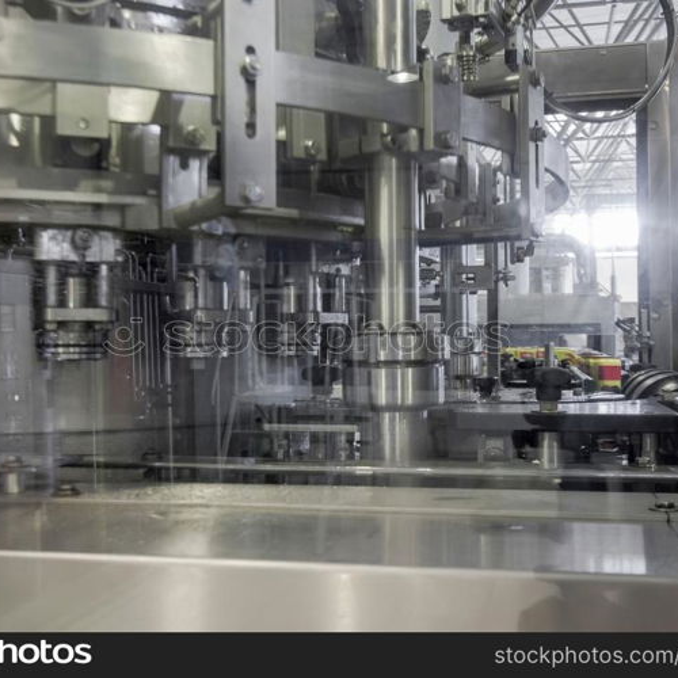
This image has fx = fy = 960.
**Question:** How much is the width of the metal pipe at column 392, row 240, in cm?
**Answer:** approximately 8 cm

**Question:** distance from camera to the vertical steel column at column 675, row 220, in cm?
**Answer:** approximately 233 cm

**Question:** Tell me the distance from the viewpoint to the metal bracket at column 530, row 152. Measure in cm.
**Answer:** approximately 172 cm

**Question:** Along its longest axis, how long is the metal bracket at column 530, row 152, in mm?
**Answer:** approximately 305 mm

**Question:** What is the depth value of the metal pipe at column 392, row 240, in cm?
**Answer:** approximately 161 cm

